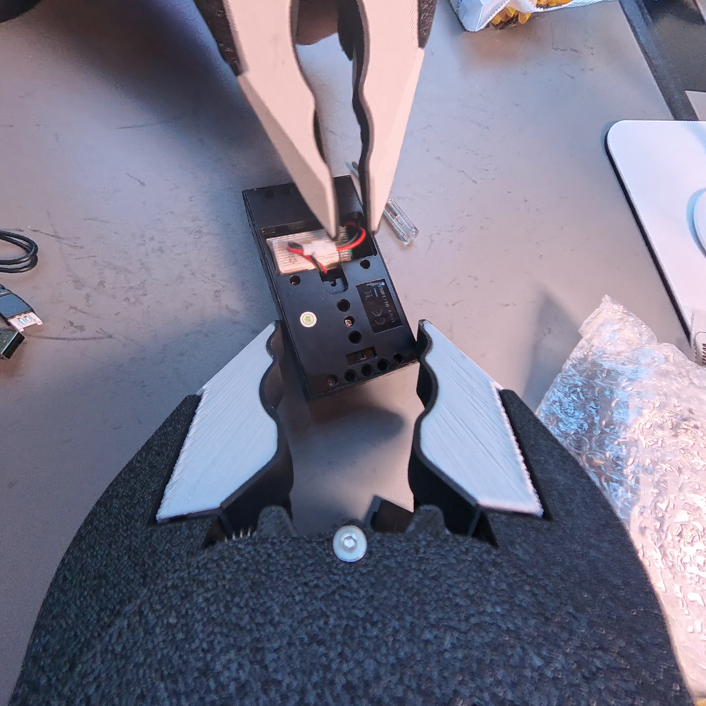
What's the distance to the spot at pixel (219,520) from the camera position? 2.4 inches
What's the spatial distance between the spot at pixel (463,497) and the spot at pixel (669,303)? 10.1 inches
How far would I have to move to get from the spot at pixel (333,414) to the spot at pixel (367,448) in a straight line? 0.9 inches
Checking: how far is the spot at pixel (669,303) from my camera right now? 8.3 inches
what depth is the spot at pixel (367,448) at 5.8 inches
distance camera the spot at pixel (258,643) 1.6 inches
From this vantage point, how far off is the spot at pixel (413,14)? 4.0 inches
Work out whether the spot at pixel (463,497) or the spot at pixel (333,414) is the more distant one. the spot at pixel (333,414)
